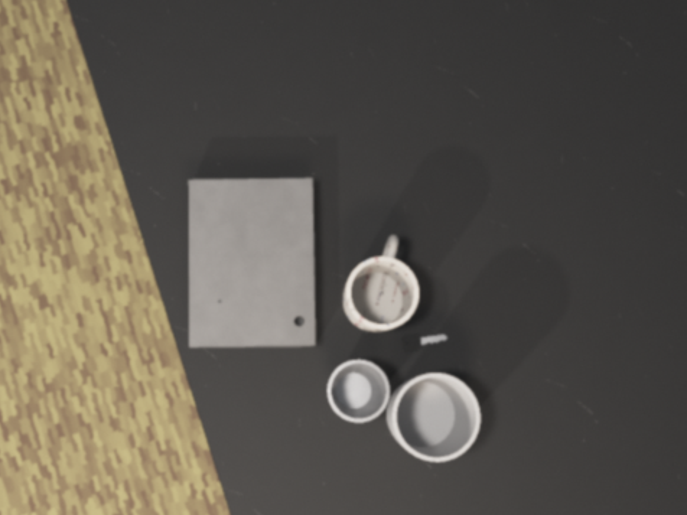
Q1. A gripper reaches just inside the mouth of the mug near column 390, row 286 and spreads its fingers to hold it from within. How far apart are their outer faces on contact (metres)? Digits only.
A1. 0.07

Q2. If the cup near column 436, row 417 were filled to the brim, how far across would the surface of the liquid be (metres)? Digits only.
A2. 0.09

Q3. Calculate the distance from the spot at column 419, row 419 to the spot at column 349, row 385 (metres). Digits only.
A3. 0.09

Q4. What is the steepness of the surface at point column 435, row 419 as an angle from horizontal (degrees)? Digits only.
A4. 0

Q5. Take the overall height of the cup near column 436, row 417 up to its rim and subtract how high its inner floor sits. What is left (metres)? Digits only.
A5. 0.11

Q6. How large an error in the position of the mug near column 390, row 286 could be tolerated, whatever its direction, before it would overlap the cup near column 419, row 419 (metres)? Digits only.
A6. 0.06

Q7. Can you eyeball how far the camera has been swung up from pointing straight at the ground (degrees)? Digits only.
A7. 8

